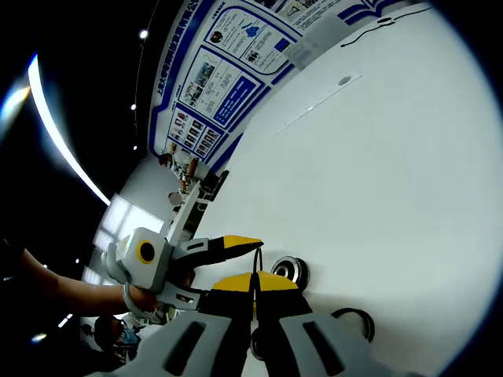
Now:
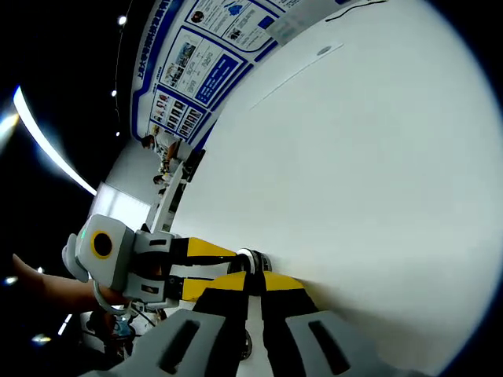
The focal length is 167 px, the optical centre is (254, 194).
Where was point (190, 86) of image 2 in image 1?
[208, 107]
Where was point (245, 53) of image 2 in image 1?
[262, 76]
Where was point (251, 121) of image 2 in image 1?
[279, 146]
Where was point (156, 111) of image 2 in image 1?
[174, 129]
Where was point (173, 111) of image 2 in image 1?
[191, 130]
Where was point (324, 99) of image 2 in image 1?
[348, 130]
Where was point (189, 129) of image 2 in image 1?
[206, 149]
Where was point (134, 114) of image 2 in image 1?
[152, 130]
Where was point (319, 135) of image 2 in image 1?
[346, 162]
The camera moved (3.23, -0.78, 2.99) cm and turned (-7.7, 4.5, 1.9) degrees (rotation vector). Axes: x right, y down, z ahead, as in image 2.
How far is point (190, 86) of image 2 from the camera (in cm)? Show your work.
In image 1: (208, 107)
Lens distortion: too large to triangulate
Estimated depth ≈ 205.2 cm
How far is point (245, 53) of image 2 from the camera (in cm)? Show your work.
In image 1: (262, 76)
Lens distortion: too large to triangulate
Estimated depth ≈ 149.6 cm
